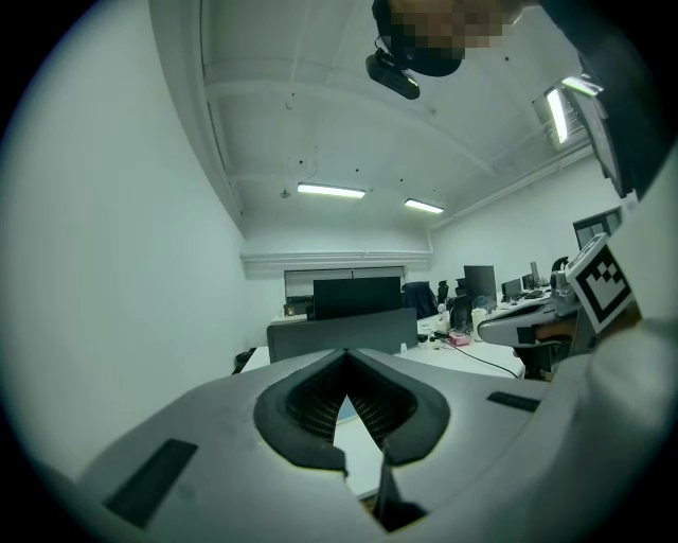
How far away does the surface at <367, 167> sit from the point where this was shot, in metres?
2.745
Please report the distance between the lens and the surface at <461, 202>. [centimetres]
349.8
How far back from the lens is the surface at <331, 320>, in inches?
29.4
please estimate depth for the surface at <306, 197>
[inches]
133.2
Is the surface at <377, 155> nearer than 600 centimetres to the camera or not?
yes
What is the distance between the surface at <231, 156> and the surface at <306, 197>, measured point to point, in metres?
1.746
